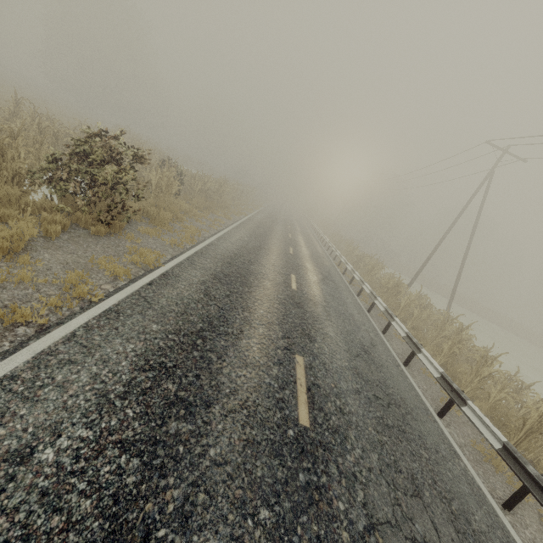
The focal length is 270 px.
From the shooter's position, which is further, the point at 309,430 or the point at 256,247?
the point at 256,247

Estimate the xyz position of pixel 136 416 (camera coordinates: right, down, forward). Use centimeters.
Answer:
(-150, 161, 302)

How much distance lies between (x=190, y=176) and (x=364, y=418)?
16426 mm

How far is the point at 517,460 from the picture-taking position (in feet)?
15.1

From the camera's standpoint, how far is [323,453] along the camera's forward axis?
367 centimetres

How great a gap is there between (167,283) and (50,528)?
14.6 ft

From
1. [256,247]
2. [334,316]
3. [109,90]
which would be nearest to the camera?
[334,316]

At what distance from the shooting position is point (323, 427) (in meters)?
4.12

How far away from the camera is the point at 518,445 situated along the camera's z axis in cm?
612

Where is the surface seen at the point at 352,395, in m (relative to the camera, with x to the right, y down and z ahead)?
(1.57, 2.41, 5.26)

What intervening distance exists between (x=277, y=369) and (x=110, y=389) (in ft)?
8.76

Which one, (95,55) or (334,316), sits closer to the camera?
(334,316)

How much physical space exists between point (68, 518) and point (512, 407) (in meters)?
10.7

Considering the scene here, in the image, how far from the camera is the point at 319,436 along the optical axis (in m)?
3.91

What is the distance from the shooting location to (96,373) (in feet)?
10.8

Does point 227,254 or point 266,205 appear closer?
point 227,254

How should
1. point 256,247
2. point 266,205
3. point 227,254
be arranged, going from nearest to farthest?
point 227,254, point 256,247, point 266,205

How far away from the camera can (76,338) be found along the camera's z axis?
12.0 ft

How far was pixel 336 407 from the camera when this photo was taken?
4695 mm
